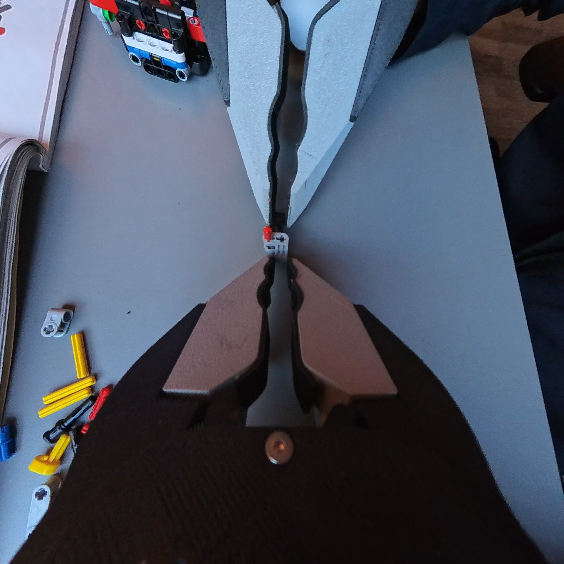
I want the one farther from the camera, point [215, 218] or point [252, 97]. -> point [215, 218]
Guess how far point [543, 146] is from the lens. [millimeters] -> 205 mm
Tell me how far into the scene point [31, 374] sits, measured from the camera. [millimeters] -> 125 mm
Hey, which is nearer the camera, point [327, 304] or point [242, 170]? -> point [327, 304]
